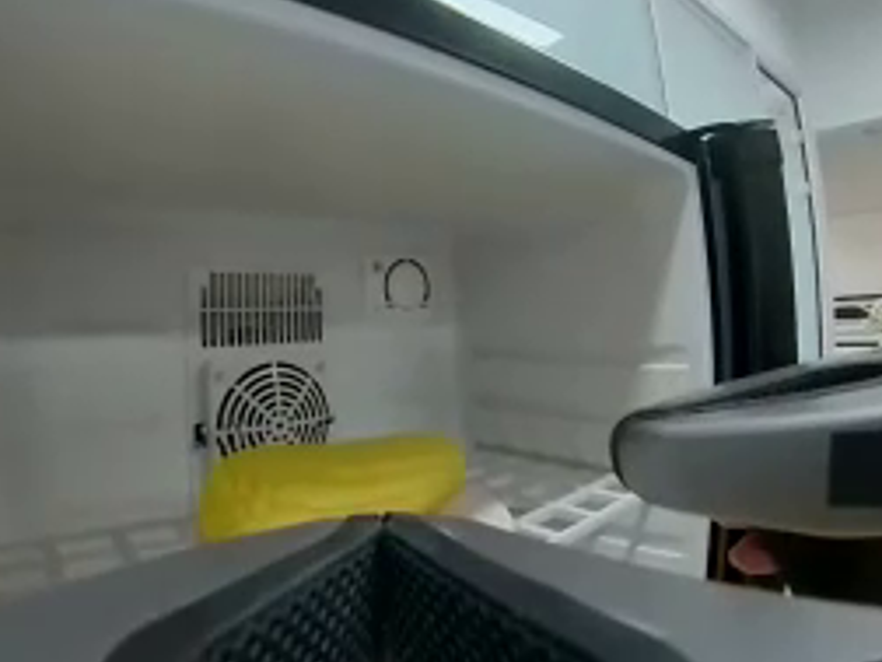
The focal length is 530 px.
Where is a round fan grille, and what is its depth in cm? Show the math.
Position in the image: (278, 404)
Opposite edges: (217, 413), (324, 396)
Size in pixels = sqrt((324 - 217)^2 + (413 - 396)^2) = 108 px
Real size ≈ 7.0 cm
Depth = focal length * real size / size in pixels = 530 * 7.0 / 108 = 34.4 cm
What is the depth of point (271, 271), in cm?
33.7
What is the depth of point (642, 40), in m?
1.59
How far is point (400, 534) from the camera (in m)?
0.10
